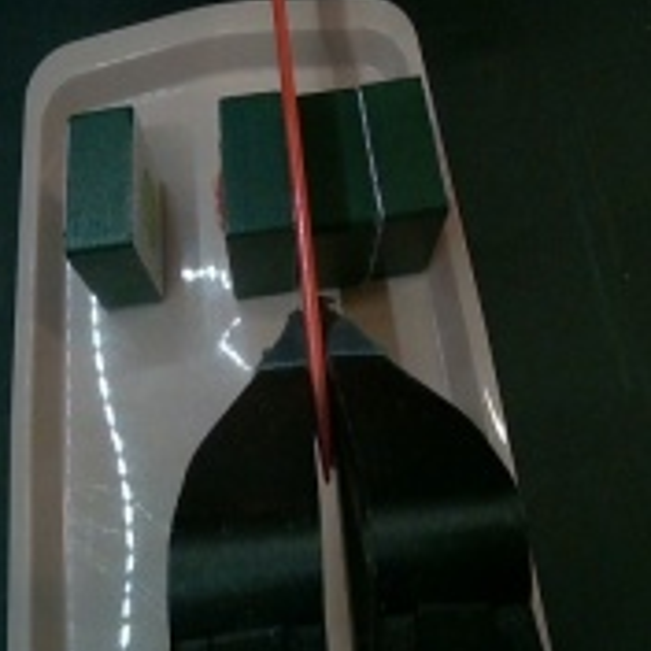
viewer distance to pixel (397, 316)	0.21 m
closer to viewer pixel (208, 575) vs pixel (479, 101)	Pixel (208, 575)
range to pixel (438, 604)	0.08 m
